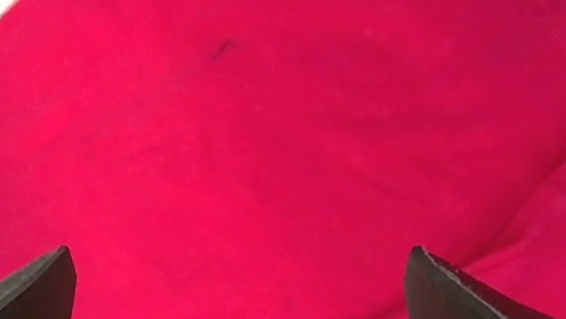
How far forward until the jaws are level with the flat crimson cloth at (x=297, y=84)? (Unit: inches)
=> 5.4 inches
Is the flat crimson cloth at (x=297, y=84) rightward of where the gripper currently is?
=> yep
